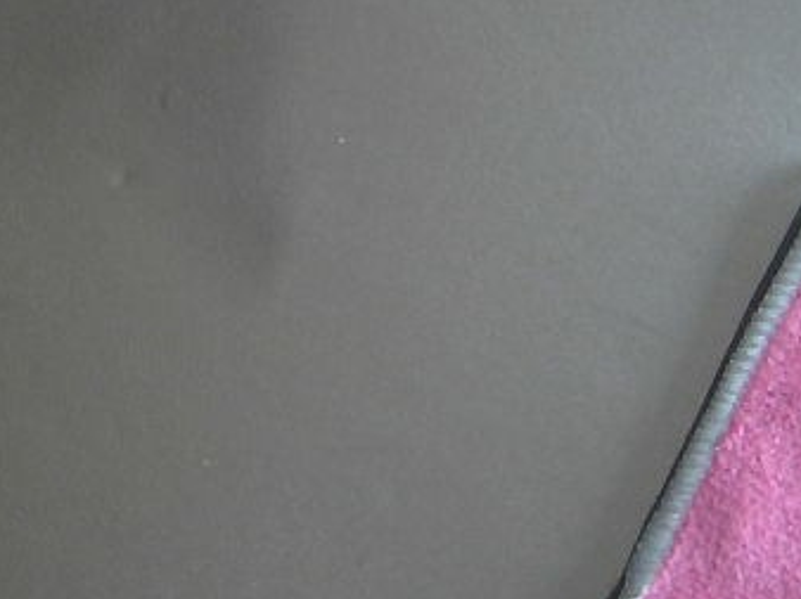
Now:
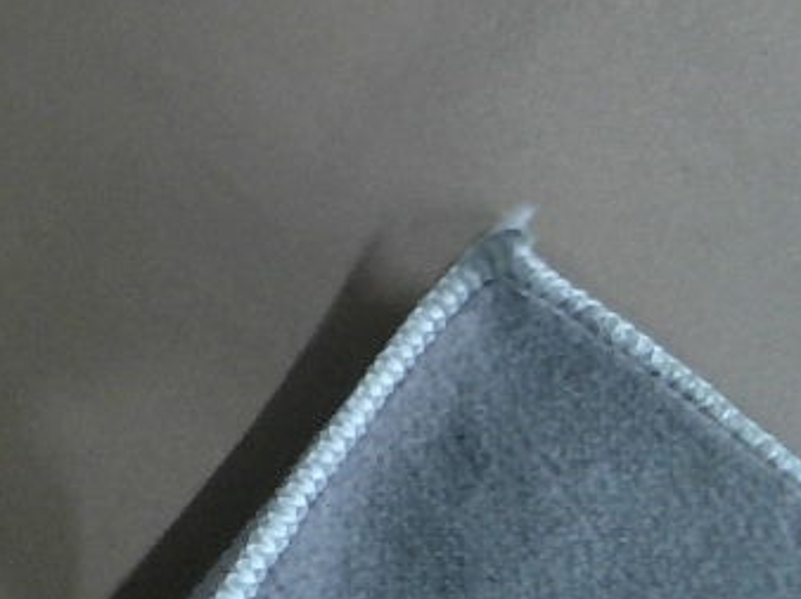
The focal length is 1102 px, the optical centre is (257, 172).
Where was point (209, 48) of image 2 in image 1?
[588, 219]
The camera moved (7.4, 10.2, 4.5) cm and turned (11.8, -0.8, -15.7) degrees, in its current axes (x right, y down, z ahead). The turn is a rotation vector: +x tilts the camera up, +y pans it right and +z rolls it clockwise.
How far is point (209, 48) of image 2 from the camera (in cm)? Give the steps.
Match in image 1: (588, 219)
Lens distortion: small
Without the rotation = (588, 219) rotated by (-11.8, 0.8, 15.7) degrees = (560, 545)
Disparity in y = 545 - 48 = 497 px
Pixels from centre = 545 - 172 = 373 px
Depth = (focal length * move down - pixels from centre * move ahead) / disparity = (1102 * 10.2 - 373 * 4.5) / 497 = (11240.4 - 1678.5) / 497 = 9561.9 / 497 = 19.2 cm
